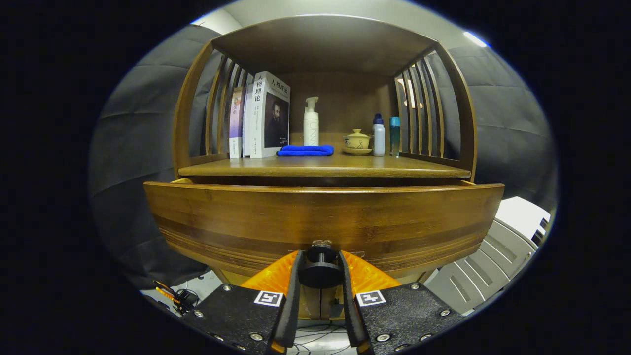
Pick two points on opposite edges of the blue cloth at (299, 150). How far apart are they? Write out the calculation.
Real span ≈ 14.0 cm
Edge pixels: (279, 150), (333, 150)
Apparent span = 333 − 279 = 54 px
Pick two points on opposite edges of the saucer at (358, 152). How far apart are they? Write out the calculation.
Real span ≈ 7.8 cm
Edge pixels: (342, 150), (370, 152)
Apparent span = √((370 − 342)² + (152 − 150)²) = 28 px
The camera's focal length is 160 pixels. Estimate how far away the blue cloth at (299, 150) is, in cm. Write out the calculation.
Depth = focal length × real span / apparent span = 160 × 14.0 / 54 = 41.5 cm
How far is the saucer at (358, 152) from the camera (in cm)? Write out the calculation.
Depth = focal length × real span / apparent span = 160 × 7.8 / 28 = 44.6 cm
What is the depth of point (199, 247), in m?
0.154
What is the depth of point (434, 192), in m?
0.125
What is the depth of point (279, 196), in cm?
13.1
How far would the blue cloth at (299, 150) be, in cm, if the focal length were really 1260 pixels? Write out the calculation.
Depth = focal length × real span / apparent span = 1260 × 14.0 / 54 = 326.7 cm
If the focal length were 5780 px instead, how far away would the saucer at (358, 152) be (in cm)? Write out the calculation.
Depth = focal length × real span / apparent span = 5780 × 7.8 / 28 = 1610.1 cm
